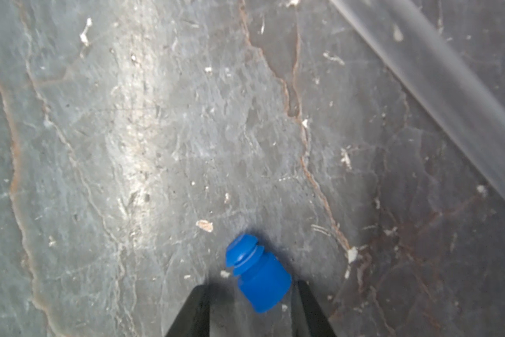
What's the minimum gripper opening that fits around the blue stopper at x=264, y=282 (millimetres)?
~16 mm.
